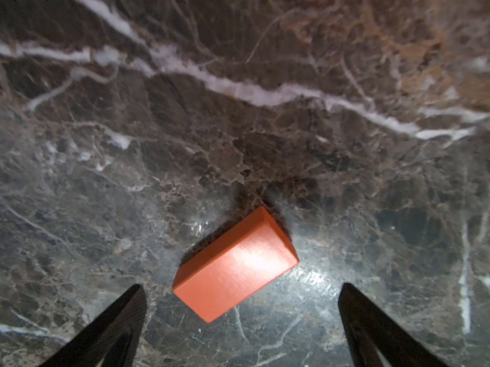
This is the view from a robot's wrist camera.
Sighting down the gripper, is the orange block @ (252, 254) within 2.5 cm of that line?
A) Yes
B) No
A) Yes

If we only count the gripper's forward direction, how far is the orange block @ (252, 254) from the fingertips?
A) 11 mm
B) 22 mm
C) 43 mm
A) 11 mm

